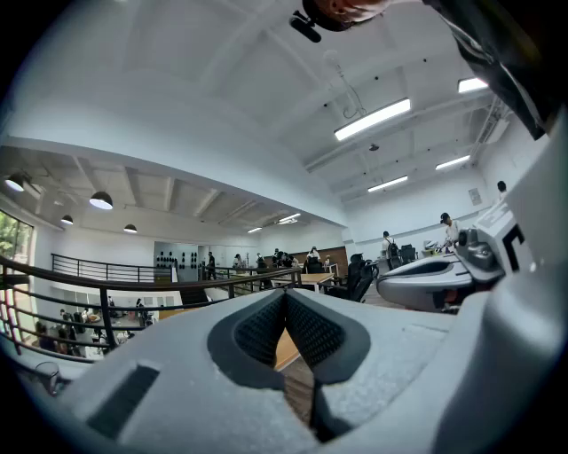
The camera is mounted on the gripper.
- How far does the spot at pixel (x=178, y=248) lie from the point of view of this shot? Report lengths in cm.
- Somewhere near 576 cm.
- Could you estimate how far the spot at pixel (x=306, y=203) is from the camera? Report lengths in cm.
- Roughly 302 cm.
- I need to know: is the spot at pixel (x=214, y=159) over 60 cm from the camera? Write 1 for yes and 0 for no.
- 1
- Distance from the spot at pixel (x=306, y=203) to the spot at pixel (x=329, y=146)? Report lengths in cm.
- About 160 cm apart.
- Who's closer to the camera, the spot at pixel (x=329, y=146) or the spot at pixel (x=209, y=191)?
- The spot at pixel (x=329, y=146) is in front.
